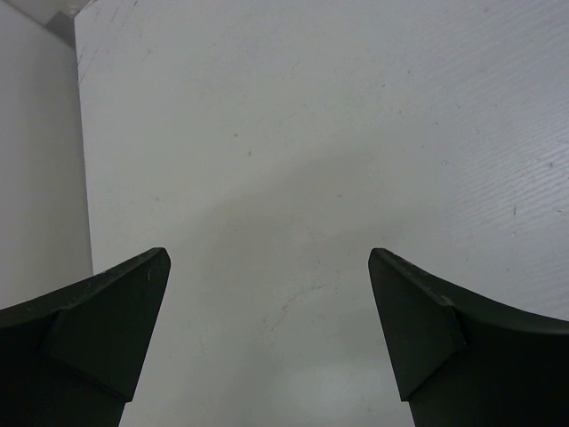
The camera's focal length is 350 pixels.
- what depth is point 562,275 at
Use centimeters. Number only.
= 17.0
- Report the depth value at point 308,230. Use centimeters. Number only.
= 24.2
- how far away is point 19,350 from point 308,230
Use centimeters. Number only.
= 19.0
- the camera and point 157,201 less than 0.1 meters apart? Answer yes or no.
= no
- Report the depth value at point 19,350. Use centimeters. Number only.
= 6.8
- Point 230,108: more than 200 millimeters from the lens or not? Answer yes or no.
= yes
